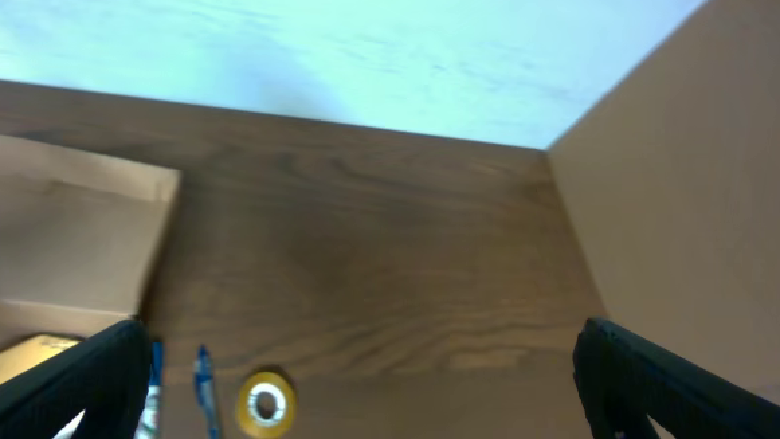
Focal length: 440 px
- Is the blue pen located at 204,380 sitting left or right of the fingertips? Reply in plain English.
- To line up with the blue pen located at 204,380, the gripper must shift left.
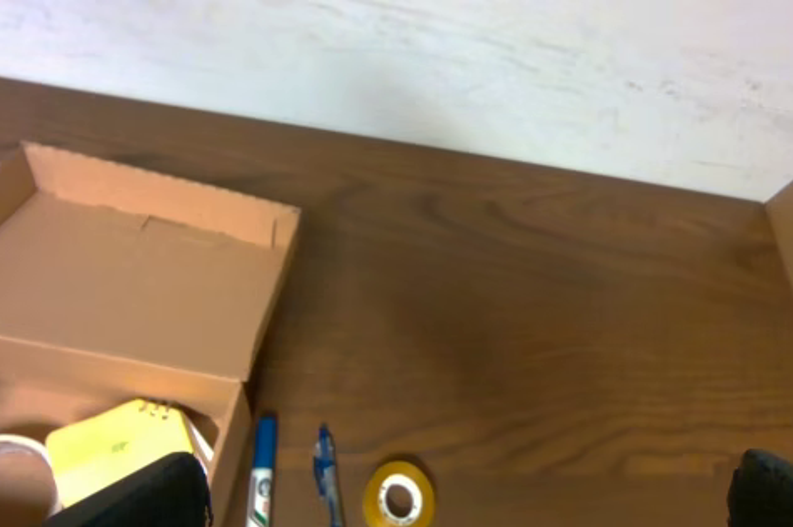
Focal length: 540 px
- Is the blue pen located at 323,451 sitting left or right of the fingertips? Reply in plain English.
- To line up with the blue pen located at 323,451, the gripper must shift left.
